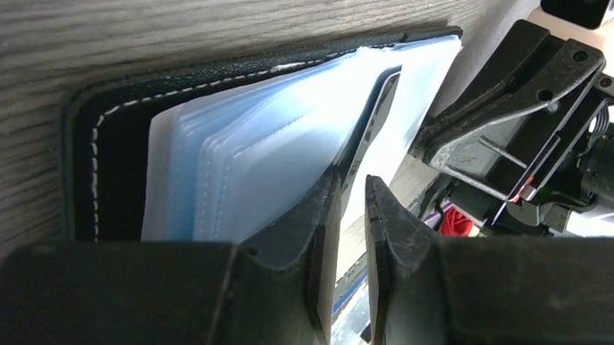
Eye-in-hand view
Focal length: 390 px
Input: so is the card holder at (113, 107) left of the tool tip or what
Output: Yes.
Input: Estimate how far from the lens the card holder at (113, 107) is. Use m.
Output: 0.058 metres.
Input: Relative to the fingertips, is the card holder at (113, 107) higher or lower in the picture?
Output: Higher.
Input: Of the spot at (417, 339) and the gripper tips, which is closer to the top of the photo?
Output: The gripper tips.
